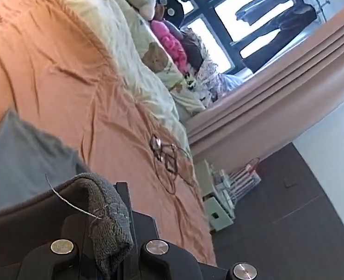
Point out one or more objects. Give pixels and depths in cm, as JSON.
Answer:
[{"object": "grey garment", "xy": [30, 166], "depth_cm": 48.2}, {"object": "orange bed cover", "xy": [21, 54], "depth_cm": 65.5}]

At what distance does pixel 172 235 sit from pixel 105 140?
1.292 ft

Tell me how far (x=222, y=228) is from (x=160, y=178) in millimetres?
1228

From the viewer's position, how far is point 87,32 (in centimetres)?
102.8

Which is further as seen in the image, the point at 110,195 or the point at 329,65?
the point at 329,65

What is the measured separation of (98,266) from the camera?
7.5cm

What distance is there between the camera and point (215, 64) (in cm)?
221.1

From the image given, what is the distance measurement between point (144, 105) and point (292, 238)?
4.612 feet

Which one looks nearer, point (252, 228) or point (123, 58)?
point (123, 58)

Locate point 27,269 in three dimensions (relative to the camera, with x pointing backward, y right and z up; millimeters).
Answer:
(-65, -37, -37)

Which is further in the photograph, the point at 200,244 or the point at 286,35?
the point at 286,35

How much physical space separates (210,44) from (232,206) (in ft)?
4.951

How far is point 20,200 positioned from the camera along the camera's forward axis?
1.358 feet

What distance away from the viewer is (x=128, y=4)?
164.2 cm

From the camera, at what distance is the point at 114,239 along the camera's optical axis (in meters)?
0.080

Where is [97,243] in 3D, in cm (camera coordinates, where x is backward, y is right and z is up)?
(-8.1, -2.1, -3.2)

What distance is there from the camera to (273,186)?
216.8 centimetres

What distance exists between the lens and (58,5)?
937mm
